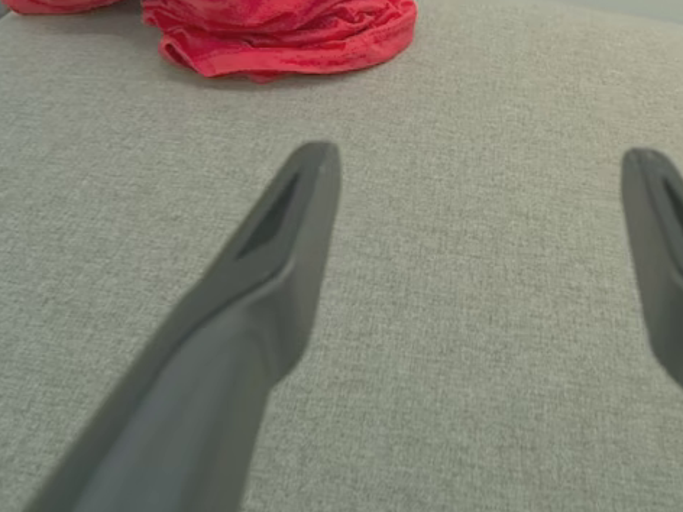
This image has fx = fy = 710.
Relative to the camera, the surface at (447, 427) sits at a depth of 249 mm.
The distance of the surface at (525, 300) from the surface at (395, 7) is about 209 mm.
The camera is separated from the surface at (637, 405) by 252 mm.
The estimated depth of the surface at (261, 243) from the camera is 89 mm.
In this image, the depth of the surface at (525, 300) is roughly 281 mm.
